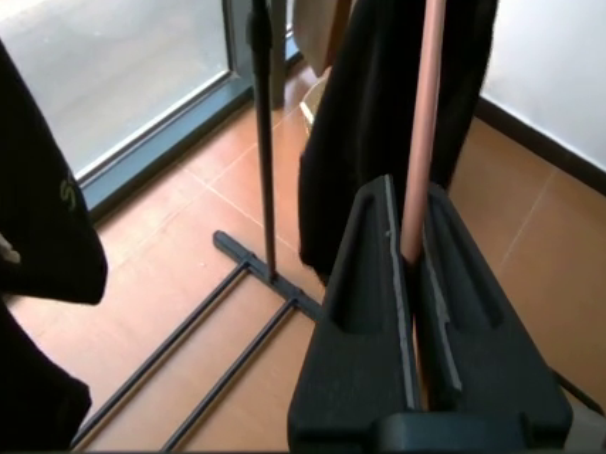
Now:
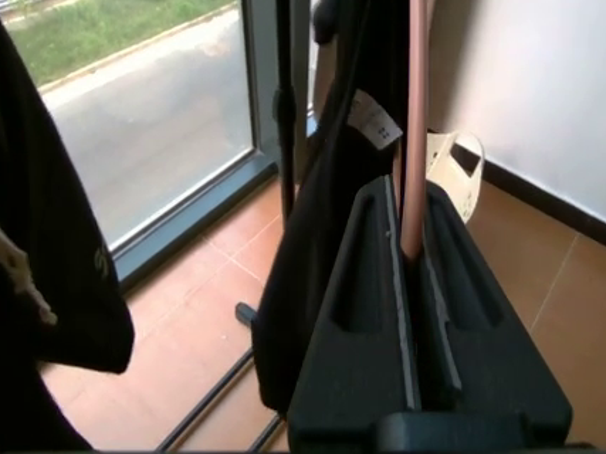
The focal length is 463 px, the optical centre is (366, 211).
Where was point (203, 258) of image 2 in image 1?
[179, 185]
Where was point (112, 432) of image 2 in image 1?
[94, 355]
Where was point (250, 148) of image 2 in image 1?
[226, 70]
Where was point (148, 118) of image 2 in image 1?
[114, 33]
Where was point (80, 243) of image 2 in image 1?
[41, 172]
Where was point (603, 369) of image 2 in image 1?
[569, 301]
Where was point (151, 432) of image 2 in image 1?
[134, 353]
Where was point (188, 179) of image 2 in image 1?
[160, 101]
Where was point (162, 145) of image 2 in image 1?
[131, 64]
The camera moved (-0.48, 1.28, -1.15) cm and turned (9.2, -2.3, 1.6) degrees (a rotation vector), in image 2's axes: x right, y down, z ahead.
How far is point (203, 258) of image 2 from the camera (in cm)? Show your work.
In image 1: (179, 185)
Lens distortion: small
Without the rotation = (179, 185) rotated by (-9.2, 2.3, -1.6) degrees = (200, 264)
Shift in y = 264 − 258 = 6 px, too small to triangulate
Depth by eye ≈ 133.3 cm
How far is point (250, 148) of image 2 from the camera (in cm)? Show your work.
In image 1: (226, 70)
Lens distortion: small
Without the rotation = (226, 70) rotated by (-9.2, 2.3, -1.6) degrees = (248, 153)
Shift in y = 153 − 148 = 5 px, too small to triangulate
Depth by eye ≈ 158.1 cm
